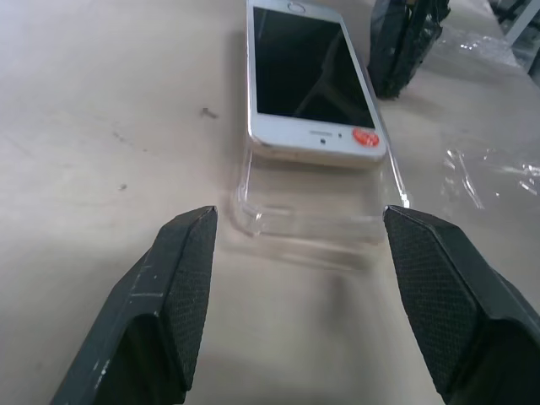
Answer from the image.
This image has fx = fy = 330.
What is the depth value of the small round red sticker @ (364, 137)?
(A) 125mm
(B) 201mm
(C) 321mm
A
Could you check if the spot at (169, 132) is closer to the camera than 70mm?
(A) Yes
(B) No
B
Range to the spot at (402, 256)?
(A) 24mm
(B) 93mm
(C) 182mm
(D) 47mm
B
